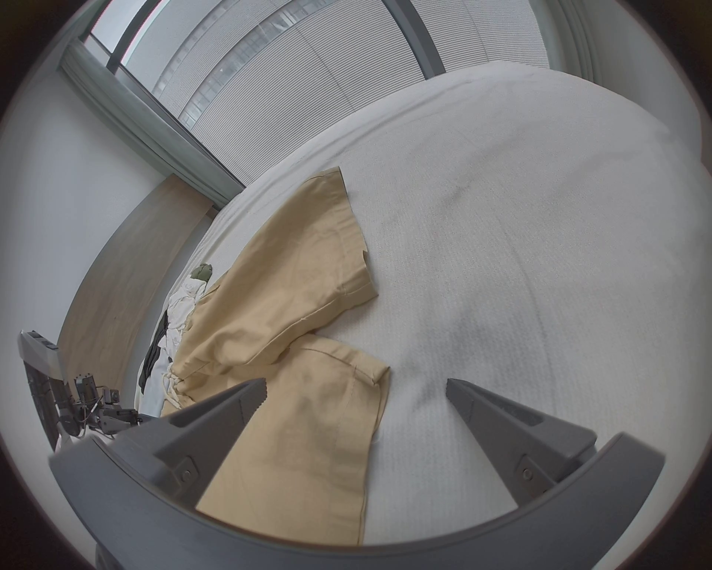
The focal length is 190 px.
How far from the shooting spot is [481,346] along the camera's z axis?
0.283 feet

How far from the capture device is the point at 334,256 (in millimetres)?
185

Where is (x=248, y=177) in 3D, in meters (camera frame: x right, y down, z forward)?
(-0.742, -0.750, 1.117)

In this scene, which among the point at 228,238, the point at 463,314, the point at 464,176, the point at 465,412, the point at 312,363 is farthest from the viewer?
the point at 228,238

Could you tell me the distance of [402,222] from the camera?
0.551 feet

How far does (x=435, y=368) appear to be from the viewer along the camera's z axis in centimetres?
9.3

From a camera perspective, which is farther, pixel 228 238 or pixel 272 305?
pixel 228 238

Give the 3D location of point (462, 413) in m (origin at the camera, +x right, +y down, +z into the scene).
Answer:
(0.048, 0.058, 0.069)

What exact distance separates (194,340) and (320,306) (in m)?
0.20

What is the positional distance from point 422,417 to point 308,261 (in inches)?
6.94

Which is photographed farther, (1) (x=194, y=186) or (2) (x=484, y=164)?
(1) (x=194, y=186)

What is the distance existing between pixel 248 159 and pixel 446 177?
1.36 metres

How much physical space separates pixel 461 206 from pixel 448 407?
0.15m

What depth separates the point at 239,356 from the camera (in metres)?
0.16

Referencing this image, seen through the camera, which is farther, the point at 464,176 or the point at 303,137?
the point at 303,137

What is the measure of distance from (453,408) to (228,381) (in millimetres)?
224

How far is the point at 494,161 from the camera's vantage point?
0.484 feet

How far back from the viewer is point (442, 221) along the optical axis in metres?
0.14

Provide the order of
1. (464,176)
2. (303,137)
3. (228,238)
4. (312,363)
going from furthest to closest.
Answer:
(303,137) > (228,238) > (464,176) > (312,363)

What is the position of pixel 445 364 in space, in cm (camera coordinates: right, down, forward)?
(4.8, 4.2, 9.1)

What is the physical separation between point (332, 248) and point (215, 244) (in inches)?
24.29

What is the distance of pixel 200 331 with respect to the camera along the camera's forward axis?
200 millimetres

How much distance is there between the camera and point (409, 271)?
13.6 centimetres
